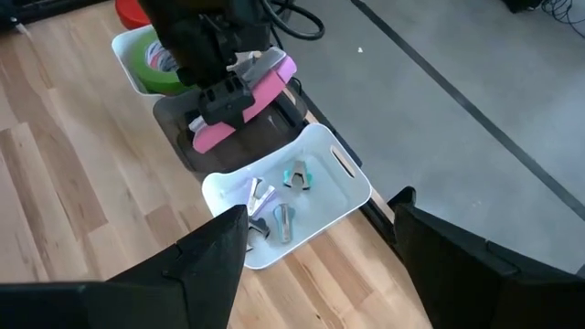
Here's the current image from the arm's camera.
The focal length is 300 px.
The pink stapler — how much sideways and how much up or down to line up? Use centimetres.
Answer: 5.1 to the left / 3.3 up
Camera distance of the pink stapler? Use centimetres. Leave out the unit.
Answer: 38.7
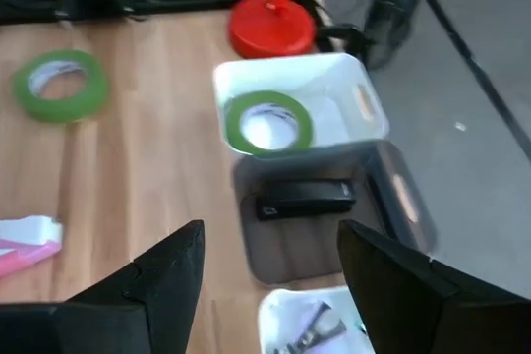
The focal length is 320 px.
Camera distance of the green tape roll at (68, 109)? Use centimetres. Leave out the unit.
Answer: 44.2
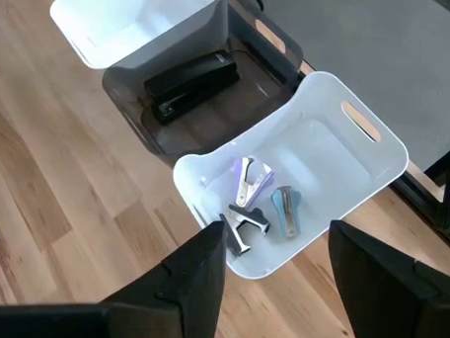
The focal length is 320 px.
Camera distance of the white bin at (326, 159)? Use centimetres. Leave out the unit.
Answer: 38.0
